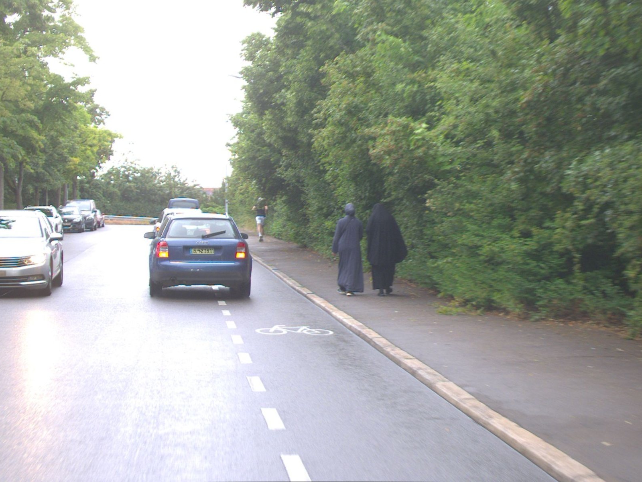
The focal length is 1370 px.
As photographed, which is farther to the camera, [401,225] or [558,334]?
[401,225]

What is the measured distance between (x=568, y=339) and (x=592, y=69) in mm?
4321

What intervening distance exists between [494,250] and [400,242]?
4.17 metres

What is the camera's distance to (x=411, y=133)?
21.2 m

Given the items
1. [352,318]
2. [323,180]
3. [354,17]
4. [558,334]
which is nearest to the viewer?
[558,334]

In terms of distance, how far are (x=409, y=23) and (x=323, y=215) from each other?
13.7 m

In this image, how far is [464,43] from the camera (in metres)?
23.0

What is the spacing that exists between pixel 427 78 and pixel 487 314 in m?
4.99

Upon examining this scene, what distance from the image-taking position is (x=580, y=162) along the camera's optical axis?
18.6 meters

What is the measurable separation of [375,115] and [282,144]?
20672 mm

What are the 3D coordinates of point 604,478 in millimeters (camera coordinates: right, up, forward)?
(1596, -1323, 7738)

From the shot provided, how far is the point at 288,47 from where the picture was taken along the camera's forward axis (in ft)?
123

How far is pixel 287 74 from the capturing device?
37.8m

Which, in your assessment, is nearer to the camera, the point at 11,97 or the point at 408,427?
the point at 408,427

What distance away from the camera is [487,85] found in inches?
776

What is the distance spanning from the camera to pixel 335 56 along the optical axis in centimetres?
3047

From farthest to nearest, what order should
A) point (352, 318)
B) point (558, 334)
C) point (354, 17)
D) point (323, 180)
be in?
point (323, 180) > point (354, 17) > point (352, 318) > point (558, 334)

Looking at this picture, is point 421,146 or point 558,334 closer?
point 558,334

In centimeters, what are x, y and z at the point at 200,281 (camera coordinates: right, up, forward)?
(-195, -65, 2233)

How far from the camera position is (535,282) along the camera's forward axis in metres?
18.7

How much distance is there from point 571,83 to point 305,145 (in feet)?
68.9

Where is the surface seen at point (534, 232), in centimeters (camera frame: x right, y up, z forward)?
(302, 11, 1946)

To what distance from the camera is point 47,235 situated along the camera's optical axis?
24446mm
